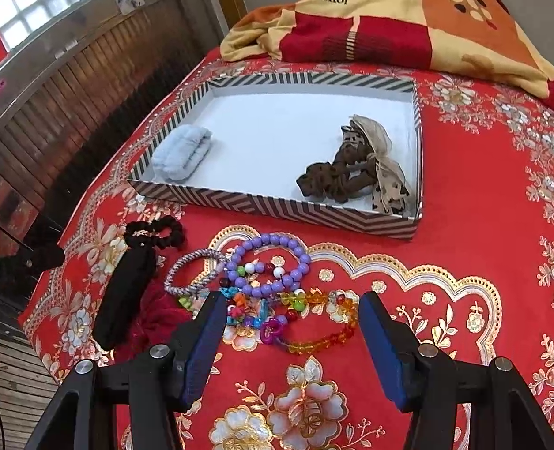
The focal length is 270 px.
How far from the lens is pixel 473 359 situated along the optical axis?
0.152 meters

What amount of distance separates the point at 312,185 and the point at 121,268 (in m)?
0.202

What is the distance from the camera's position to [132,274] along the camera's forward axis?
226 millimetres

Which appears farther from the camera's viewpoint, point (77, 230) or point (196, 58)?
point (196, 58)

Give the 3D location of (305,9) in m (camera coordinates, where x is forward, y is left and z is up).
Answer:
(0.421, -0.051, 0.436)

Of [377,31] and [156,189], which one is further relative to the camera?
[377,31]

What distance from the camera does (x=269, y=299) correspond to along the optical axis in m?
0.211

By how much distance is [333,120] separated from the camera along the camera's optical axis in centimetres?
32.3

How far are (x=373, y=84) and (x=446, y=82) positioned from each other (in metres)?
0.151

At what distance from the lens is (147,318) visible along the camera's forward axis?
21.8cm

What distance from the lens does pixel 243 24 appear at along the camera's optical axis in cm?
47.6

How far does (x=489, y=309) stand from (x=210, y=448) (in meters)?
0.259

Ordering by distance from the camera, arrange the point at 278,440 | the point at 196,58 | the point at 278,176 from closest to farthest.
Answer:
the point at 278,440
the point at 278,176
the point at 196,58

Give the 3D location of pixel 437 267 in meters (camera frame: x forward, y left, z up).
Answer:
(0.201, -0.137, -0.036)

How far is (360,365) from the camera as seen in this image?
0.583ft

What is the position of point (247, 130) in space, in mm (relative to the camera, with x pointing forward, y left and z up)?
(349, 40, 127)

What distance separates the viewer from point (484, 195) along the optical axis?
0.223 meters

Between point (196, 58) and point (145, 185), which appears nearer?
point (145, 185)

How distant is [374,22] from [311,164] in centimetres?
34.9

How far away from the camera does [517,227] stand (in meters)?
0.195

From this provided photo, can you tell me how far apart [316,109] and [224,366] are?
1.062 ft

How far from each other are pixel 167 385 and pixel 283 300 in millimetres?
151

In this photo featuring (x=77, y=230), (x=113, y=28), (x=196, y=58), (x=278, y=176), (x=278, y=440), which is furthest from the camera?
(x=196, y=58)
